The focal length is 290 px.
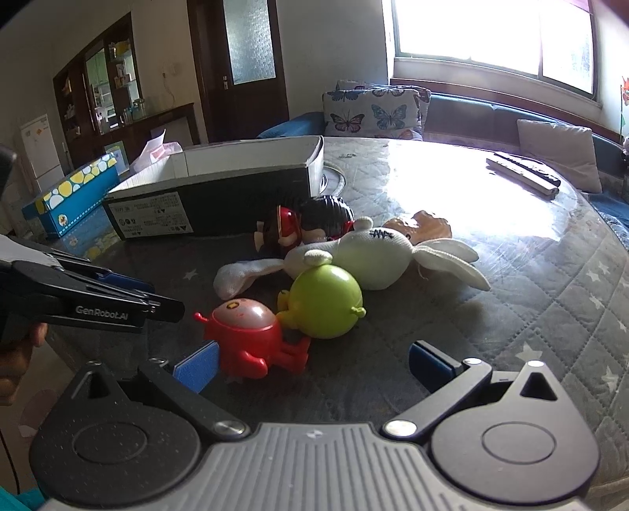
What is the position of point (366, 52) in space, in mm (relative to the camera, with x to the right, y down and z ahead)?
(365, -1538, 1594)

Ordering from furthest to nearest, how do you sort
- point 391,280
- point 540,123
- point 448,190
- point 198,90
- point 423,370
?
point 198,90, point 540,123, point 448,190, point 391,280, point 423,370

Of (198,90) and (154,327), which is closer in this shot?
(154,327)

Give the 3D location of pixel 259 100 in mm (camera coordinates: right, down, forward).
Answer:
(-480, -1520, 2234)

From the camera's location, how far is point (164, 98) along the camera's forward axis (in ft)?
7.39

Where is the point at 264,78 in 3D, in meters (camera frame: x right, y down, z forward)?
(-0.454, -1.777, 2.217)

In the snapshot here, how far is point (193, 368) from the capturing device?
96 millimetres

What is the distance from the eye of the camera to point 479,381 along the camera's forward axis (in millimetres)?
72

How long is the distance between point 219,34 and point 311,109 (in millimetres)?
1306

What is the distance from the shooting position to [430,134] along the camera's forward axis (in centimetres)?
166.1

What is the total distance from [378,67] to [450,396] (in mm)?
2193

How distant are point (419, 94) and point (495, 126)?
0.57m

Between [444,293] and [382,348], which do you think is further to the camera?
[444,293]

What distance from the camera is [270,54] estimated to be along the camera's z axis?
6.747ft

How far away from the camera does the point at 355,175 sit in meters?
0.45

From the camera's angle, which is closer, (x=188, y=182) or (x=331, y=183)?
(x=188, y=182)

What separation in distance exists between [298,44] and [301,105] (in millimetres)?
509

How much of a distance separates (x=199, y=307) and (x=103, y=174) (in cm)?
53.3

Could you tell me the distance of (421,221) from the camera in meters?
0.25

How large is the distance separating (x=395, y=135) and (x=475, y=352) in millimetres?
1632

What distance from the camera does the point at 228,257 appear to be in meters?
0.30

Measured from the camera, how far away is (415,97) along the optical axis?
142.7 centimetres

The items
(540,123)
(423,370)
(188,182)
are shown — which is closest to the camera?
(423,370)
